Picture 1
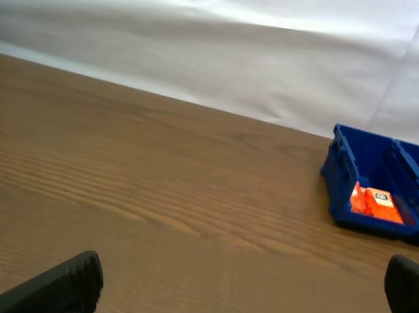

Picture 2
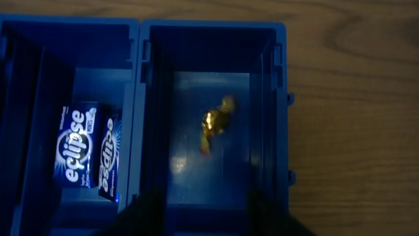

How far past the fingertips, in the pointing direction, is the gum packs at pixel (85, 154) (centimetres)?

7.5 centimetres

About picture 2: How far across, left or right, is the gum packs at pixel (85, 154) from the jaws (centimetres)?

Left 11.0 centimetres

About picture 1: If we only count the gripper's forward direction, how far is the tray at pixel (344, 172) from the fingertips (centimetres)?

28.0 centimetres

